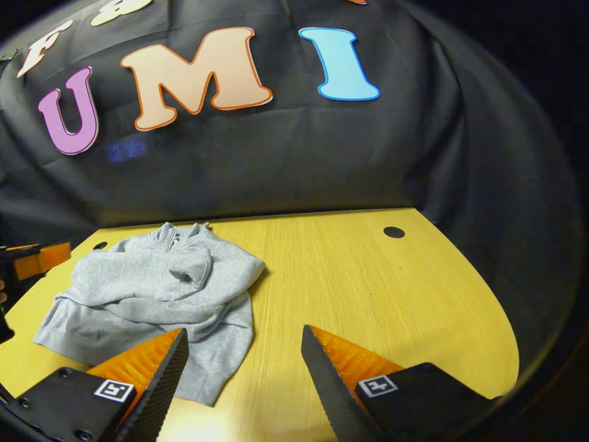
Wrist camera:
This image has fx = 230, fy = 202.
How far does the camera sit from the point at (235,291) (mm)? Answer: 322 mm.
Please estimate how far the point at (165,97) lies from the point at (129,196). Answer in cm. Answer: 37.3 cm.
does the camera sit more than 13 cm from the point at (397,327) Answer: Yes.
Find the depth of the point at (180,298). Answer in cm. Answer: 30.6 cm.
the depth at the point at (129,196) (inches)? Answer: 22.7 in.
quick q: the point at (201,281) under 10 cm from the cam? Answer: No.
